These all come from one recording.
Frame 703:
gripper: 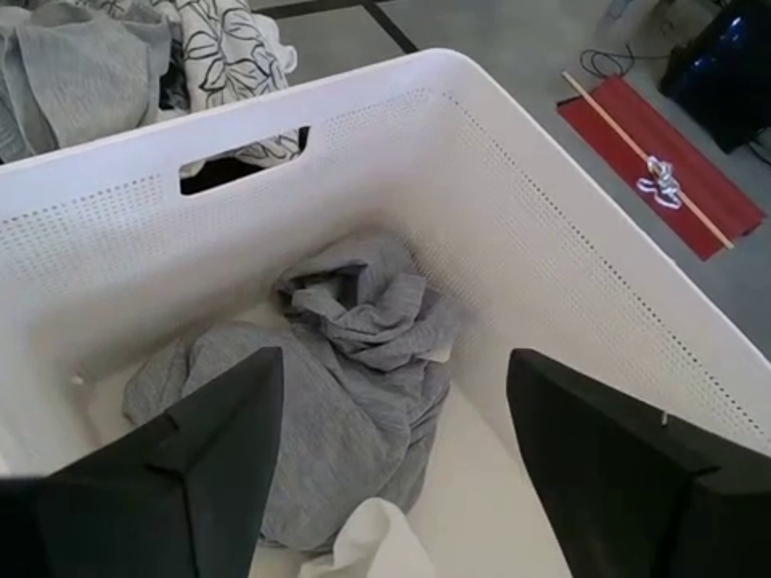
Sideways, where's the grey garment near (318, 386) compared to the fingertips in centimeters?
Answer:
3.2 to the left
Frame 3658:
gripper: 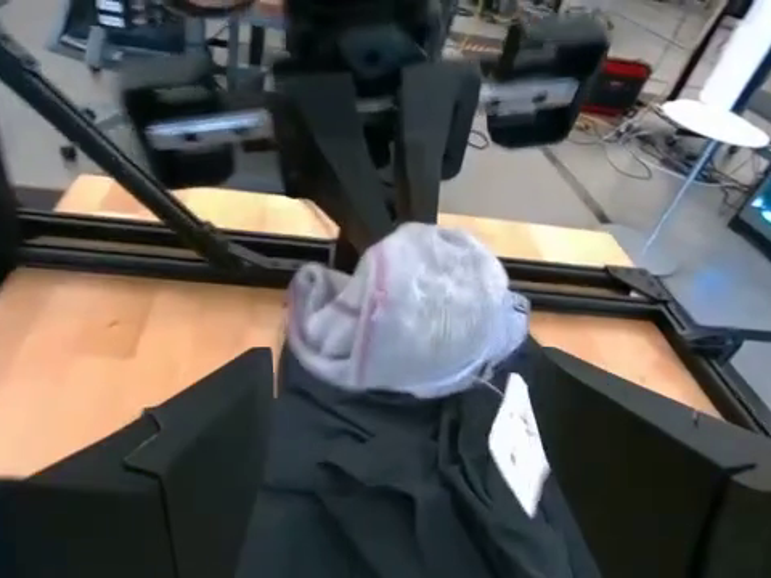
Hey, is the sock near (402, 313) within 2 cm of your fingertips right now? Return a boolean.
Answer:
False
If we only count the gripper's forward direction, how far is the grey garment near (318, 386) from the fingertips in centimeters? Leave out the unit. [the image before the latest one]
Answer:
21.1
